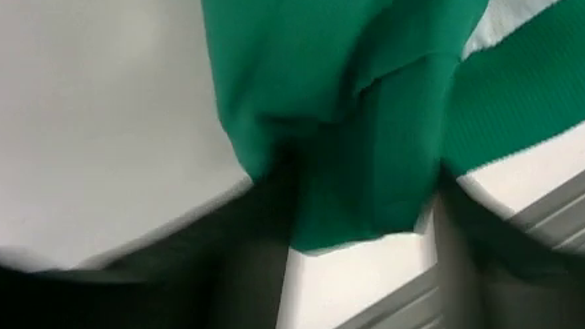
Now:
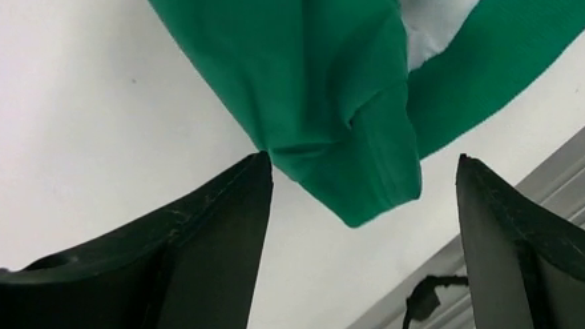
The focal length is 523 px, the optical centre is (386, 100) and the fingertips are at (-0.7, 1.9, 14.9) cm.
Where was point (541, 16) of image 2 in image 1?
out of view
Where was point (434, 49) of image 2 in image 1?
[483, 40]
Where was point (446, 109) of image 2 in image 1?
[483, 123]
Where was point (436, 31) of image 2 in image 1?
[501, 14]
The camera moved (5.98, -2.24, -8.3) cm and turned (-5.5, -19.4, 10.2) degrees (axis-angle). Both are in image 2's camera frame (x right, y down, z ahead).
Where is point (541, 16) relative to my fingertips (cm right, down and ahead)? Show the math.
In image 1: out of view, so can't triangulate
Depth by eye ~ 19.9 cm
Right of the camera = (x - centre x) * depth / focal length = (541 - 386) * 19.9 / 523 = 5.9 cm
Down from the camera = (y - centre y) * depth / focal length = (16 - 100) * 19.9 / 523 = -3.2 cm
Offset = (right, down, depth) - fingertips = (5.9, -3.2, 19.9) - (-0.7, 1.9, 14.9) = (6.6, -5.1, 5.0) cm
Would closing now pinch that exact spot? no
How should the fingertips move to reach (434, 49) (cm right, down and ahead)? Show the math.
In image 1: (483, 40)
Lens distortion: small
Without the rotation = (483, 40) rotated by (5.5, 19.4, -10.2) degrees = (670, -59)
Disparity in x = 670 - 434 = 236 px
Pixels from centre = 670 - 386 = 284 px
Depth = (focal length * move right - pixels from centre * move ahead) / disparity = (523 * 5.98 - 284 * (-8.3)) / 236 = (3127.54 - (-2357.2)) / 236 = 5484.74 / 236 = 23.2 cm
Right of the camera = (x - centre x) * depth / focal length = (434 - 386) * 23.2 / 523 = 2.1 cm
Down from the camera = (y - centre y) * depth / focal length = (49 - 100) * 23.2 / 523 = -2.3 cm
Offset = (right, down, depth) - fingertips = (2.1, -2.3, 23.2) - (-0.7, 1.9, 14.9) = (2.8, -4.2, 8.3) cm
Would closing now pinch that exact spot? no
